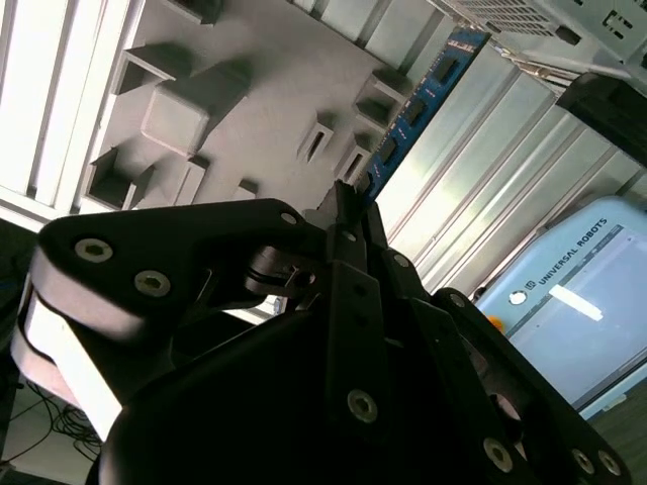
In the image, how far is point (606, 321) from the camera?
0.407 metres

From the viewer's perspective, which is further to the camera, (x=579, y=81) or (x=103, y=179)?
(x=103, y=179)

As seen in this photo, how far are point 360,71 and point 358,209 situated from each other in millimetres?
202

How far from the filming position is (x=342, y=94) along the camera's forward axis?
0.317m

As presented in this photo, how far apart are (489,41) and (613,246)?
21.6 cm

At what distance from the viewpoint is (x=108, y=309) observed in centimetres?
6.8

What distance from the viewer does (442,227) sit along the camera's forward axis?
0.385 meters

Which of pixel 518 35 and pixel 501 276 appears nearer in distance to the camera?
pixel 518 35

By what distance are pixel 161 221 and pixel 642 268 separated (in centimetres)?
43.9

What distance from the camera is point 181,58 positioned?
30.2cm

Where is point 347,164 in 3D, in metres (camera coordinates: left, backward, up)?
(-0.020, -0.324, 0.061)

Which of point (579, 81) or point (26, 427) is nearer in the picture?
point (579, 81)

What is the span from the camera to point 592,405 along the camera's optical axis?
0.476m

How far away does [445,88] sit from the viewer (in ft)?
0.445

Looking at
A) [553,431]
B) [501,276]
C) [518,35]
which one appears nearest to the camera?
[553,431]

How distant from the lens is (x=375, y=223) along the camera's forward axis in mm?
148

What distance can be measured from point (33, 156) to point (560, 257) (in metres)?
0.481

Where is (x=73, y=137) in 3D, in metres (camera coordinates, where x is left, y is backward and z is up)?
(0.214, -0.341, 0.087)

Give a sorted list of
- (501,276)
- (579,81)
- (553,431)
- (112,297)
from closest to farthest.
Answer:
(112,297)
(553,431)
(579,81)
(501,276)

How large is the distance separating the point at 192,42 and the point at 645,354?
21.48 inches

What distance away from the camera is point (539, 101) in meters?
0.325

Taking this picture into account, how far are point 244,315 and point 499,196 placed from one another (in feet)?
0.955

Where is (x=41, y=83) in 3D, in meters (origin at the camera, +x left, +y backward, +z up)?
(0.225, -0.318, 0.125)
